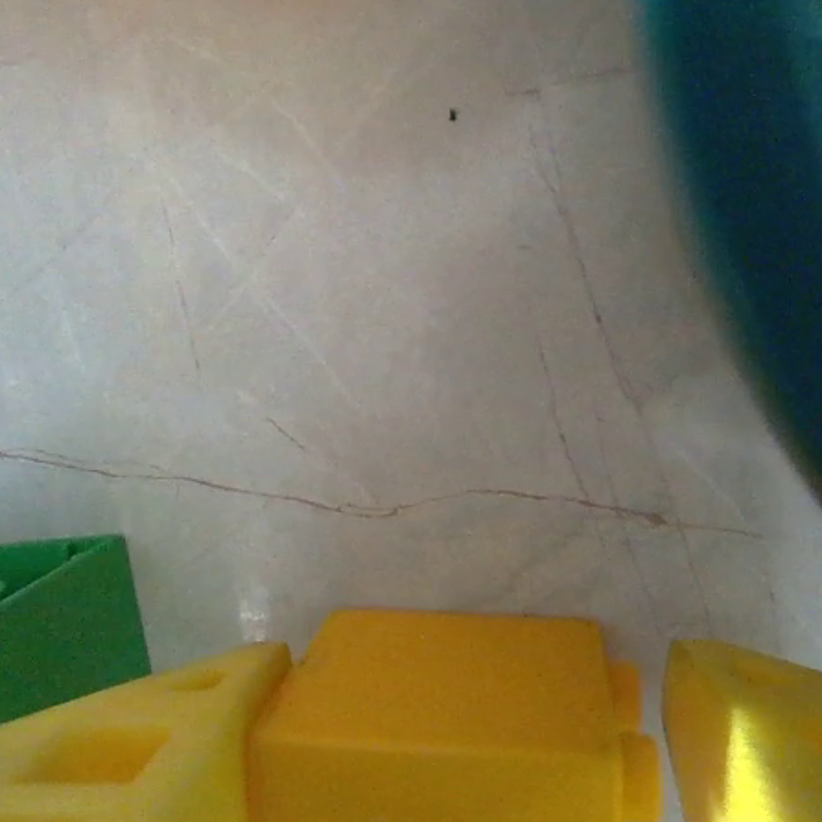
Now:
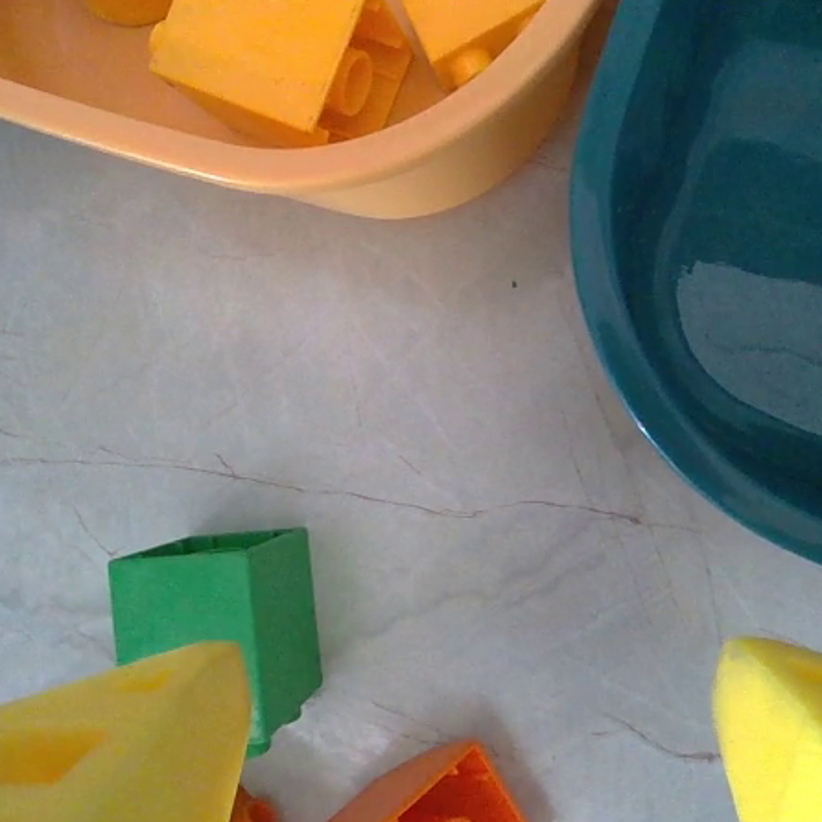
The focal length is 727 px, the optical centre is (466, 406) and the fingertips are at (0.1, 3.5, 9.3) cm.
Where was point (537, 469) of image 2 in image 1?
[496, 437]
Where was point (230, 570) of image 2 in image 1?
out of view
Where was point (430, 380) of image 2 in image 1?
[312, 289]
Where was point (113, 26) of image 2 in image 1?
out of view
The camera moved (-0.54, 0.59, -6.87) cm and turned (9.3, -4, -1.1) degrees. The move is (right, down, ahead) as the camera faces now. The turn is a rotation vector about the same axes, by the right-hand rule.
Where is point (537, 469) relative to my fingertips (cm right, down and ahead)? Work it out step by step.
Same point in image 1: (496, 437)
Lens distortion: small
Corrected for the turn = (496, 437) rotated by (-9.3, 4, 1.1) degrees = (547, 559)
Shift in y = 559 - 469 = 90 px
Pixels from centre = 559 - 406 = 153 px
Depth = (focal length * move down - pixels from centre * move ahead) / shift = (727 * 0.59 - 153 * (-6.87)) / 90 = (428.93 - (-1051.11)) / 90 = 1480.04 / 90 = 16.4 cm
Right of the camera = (x - centre x) * depth / focal length = (537 - 466) * 16.4 / 727 = 1.6 cm
Down from the camera = (y - centre y) * depth / focal length = (469 - 406) * 16.4 / 727 = 1.4 cm
From the fingertips = (right, down, depth) - fingertips = (1.6, 1.4, 16.4) - (0.1, 3.5, 9.3) = (1.5, -2.1, 7.1) cm
Would the fingertips close on that exact spot? no
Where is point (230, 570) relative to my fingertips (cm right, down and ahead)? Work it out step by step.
Same point in image 1: out of view, so can't triangulate
Estimated depth: about 14.3 cm
Right of the camera = (x - centre x) * depth / focal length = (230 - 466) * 14.3 / 727 = -4.6 cm
Down from the camera = (y - centre y) * depth / focal length = (570 - 406) * 14.3 / 727 = 3.2 cm
From the fingertips = (right, down, depth) - fingertips = (-4.6, 3.2, 14.3) - (0.1, 3.5, 9.3) = (-4.7, -0.3, 5.0) cm
Would the fingertips close on that exact spot? no
